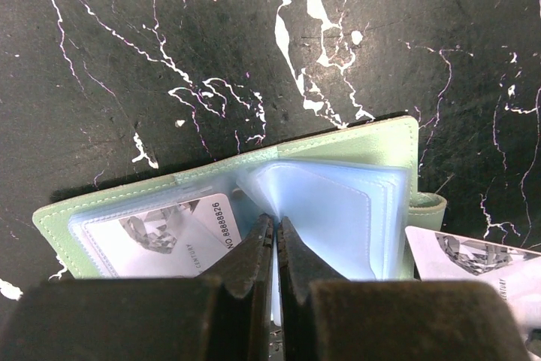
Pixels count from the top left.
> Along the viewing direction, how far away is the thin grey-white credit card @ (508, 282)? Say it as you would aloud.
Eleven centimetres
> Compute the lateral displacement of the sage-green folding card holder @ (343, 147) from the center of the fingertips. Say it as you would aloud.
Three centimetres to the right
> how much to nudge the hand left or right for the thin grey-white credit card @ (508, 282)
Say it as you would aloud.
Eight centimetres to the right
> Estimate the camera's range to the sage-green folding card holder @ (343, 147). Say it as you would aloud.
Thirteen centimetres
